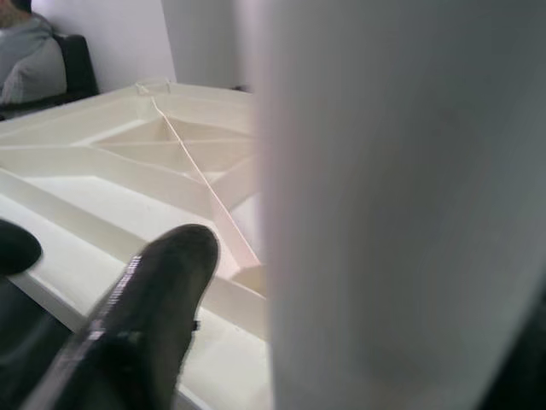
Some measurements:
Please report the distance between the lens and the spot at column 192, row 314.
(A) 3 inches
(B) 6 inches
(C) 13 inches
(A)

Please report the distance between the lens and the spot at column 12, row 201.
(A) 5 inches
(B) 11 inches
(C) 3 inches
(B)

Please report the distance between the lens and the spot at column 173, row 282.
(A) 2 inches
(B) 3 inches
(B)

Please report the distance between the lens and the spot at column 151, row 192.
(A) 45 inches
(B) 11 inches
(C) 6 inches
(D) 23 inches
(B)

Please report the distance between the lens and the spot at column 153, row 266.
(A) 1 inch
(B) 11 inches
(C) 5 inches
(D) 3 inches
(D)

